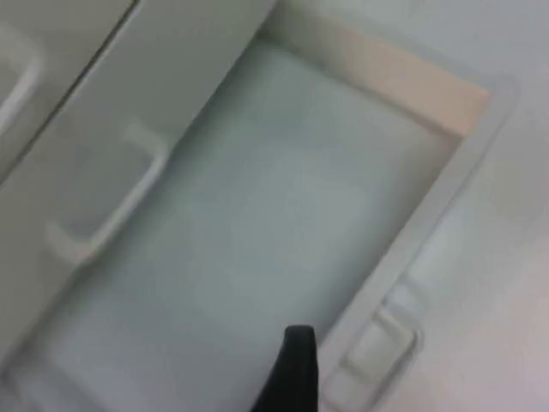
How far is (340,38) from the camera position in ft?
1.079

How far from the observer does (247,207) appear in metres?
0.363

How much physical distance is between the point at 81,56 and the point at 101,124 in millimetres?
34

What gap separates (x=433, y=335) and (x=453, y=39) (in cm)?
19.9

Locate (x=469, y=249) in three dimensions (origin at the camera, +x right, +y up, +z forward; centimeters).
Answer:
(11.7, -2.1, 32.2)

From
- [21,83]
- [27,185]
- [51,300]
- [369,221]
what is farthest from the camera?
[369,221]

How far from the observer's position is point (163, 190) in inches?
14.27

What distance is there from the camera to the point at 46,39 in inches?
7.75

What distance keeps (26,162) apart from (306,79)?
0.701 feet

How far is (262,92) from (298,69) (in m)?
0.030

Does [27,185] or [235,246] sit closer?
[27,185]

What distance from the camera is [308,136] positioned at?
0.373 m

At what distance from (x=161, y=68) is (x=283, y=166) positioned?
5.47 inches

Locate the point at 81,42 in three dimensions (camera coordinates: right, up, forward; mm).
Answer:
(-77, 68, 210)

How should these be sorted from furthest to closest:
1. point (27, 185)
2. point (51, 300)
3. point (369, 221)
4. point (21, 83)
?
point (369, 221) > point (51, 300) > point (27, 185) > point (21, 83)

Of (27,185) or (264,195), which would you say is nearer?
(27,185)

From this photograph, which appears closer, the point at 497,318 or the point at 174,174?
the point at 497,318

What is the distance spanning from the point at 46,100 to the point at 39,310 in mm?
120

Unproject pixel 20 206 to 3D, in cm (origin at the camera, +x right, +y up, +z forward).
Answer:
(-10.9, 0.4, 22.6)

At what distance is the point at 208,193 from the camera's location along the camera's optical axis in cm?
35.8

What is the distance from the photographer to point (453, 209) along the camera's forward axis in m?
0.331

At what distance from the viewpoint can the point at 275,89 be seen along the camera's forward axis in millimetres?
370

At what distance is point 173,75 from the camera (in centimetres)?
26.0
